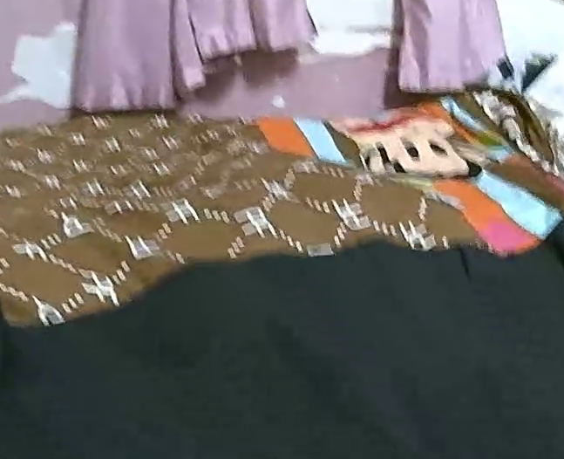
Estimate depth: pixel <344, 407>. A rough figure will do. Somewhere near 17 centimeters.
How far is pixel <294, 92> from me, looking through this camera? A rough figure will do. The camera is 121 centimeters from pixel <294, 92>.
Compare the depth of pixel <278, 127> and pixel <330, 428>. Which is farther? I think pixel <278, 127>.
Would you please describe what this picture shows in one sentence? A plain dark cloth lies in the foreground over a brown sheet with a white lattice pattern and colourful stripes, with mauve fabric hanging behind it.
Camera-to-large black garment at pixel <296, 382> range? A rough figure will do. Depth: 18 centimeters.
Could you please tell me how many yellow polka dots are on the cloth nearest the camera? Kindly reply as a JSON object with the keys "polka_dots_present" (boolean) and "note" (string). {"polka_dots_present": false, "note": "The cloth nearest the camera is plain and dark, with no yellow polka dots."}
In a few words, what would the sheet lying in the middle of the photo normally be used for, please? Covering a bed
